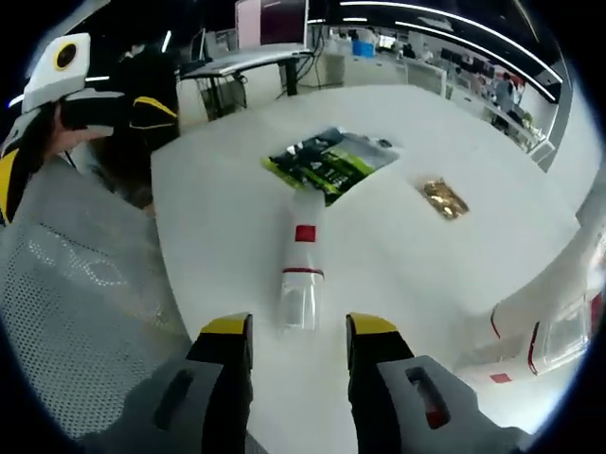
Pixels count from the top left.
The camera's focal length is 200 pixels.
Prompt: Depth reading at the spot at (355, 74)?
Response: around 208.5 cm

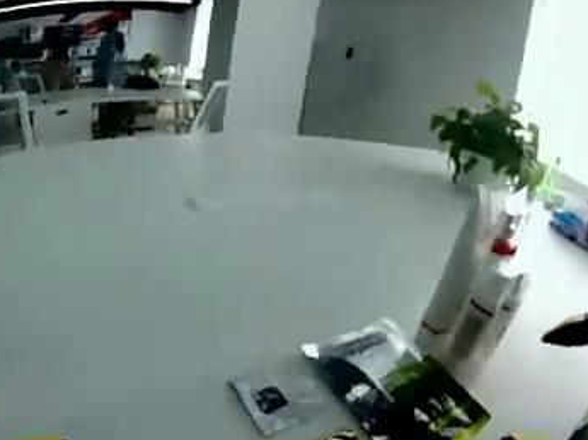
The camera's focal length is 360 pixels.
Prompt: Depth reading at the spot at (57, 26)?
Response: around 342.2 cm

